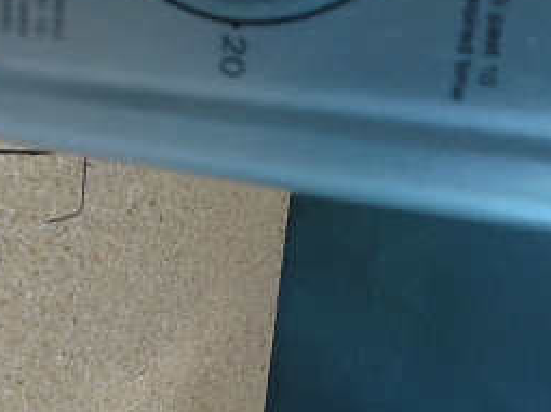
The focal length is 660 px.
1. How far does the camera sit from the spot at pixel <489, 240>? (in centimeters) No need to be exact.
About 41 cm.
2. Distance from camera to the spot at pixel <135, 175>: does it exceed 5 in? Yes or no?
Yes.
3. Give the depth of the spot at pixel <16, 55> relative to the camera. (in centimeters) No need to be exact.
Approximately 8 cm.
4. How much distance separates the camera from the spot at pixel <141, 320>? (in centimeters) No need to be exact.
Somewhere near 29 cm.
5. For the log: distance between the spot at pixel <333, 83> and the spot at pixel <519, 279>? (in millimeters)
Straight line: 369 mm.
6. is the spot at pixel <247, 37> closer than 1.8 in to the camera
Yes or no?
No.
